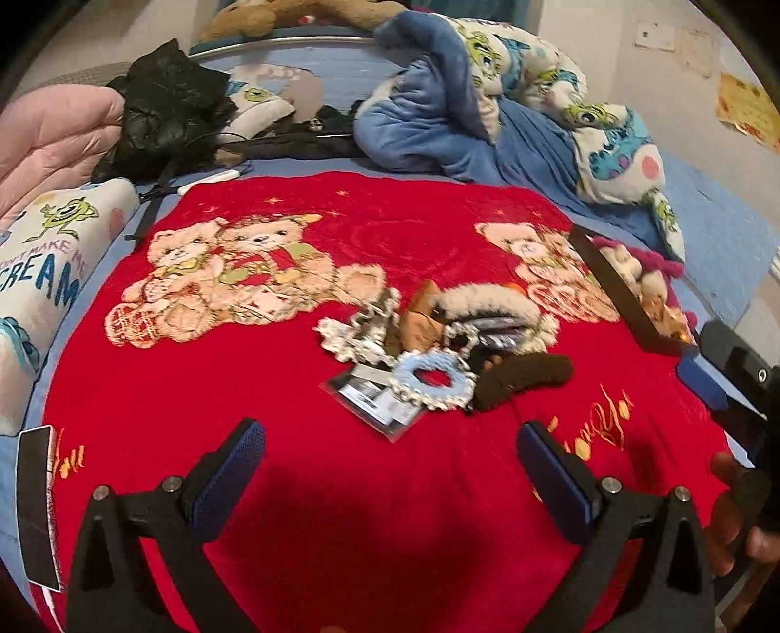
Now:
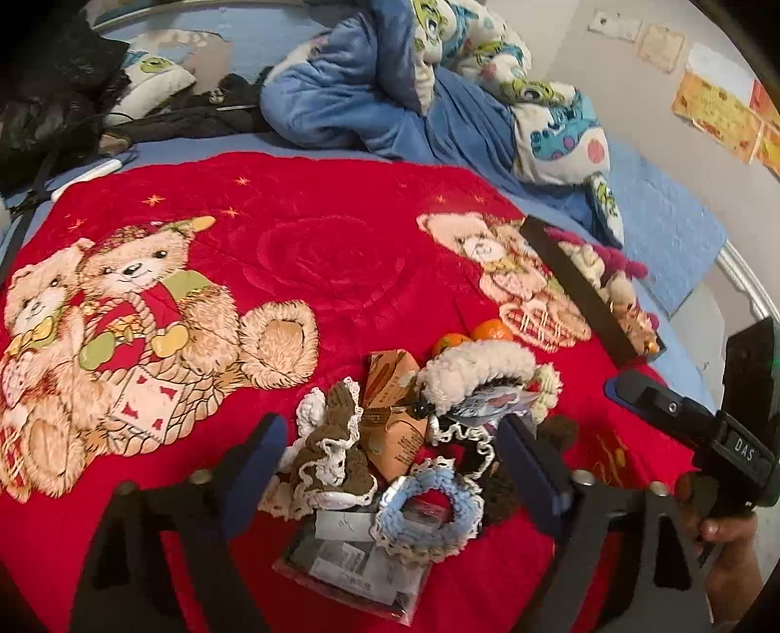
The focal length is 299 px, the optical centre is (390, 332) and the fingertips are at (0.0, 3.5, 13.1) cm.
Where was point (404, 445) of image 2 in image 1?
[421, 329]
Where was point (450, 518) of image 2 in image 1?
[445, 386]
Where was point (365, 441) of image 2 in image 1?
[399, 326]
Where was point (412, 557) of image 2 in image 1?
[409, 395]
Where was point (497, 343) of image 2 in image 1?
[502, 288]
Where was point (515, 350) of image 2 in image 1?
[517, 295]
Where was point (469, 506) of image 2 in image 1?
[462, 382]
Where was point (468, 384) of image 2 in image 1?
[471, 304]
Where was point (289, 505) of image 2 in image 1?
[340, 350]
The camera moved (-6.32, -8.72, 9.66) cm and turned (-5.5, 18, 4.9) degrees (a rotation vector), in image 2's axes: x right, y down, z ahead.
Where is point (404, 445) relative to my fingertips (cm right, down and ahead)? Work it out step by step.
In image 1: (421, 329)
Lens distortion: small
Without the rotation = (421, 329) rotated by (5.5, -18, -4.9) degrees = (324, 301)
Shift in y = 301 − 445 = -144 px
Pixels from centre = 301 − 332 = -31 px
Depth = (focal length × move down − pixels from centre × move ahead) ÷ shift = (299 × (-8.72) − (-31) × 9.66) ÷ (-144) = (-2607.28 − (-299.46)) ÷ (-144) = -2307.82 ÷ (-144) = 16.0 cm
Right of the camera ≈ 0.8 cm
Down from the camera ≈ 6.4 cm
Offset = (right, down, depth) − fingertips = (0.8, 6.4, 16.0) − (0.0, 3.5, 13.1) = (0.8, 2.9, 2.9) cm
Would closing now pinch that exact spot? no
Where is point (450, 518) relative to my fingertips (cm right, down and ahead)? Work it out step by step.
In image 1: (445, 386)
Lens distortion: too large to triangulate
Depth ≈ 14.8 cm
Right of the camera ≈ 3.5 cm
Down from the camera ≈ 10.9 cm
Offset = (right, down, depth) − fingertips = (3.5, 10.9, 14.8) − (0.0, 3.5, 13.1) = (3.5, 7.4, 1.7) cm
Would closing now pinch that exact spot? no
